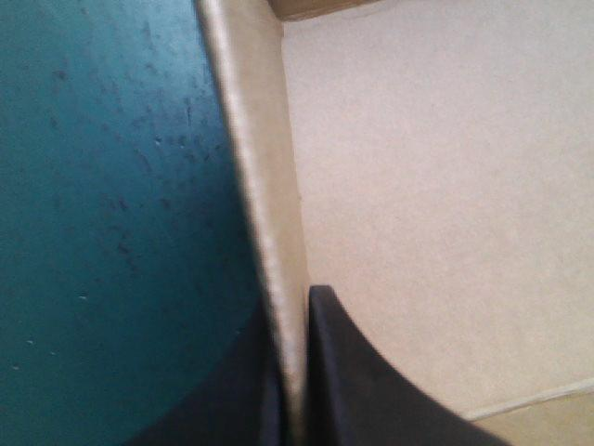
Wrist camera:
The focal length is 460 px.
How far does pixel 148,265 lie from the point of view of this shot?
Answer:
About 20.1 cm from the camera.
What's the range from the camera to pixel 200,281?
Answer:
Roughly 20.3 cm.
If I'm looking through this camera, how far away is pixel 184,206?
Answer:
Maybe 19.9 cm.
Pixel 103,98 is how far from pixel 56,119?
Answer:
Somewhere around 2.1 cm.
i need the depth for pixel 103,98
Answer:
Estimated at 19.1 cm.
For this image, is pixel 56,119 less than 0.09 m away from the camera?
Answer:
no
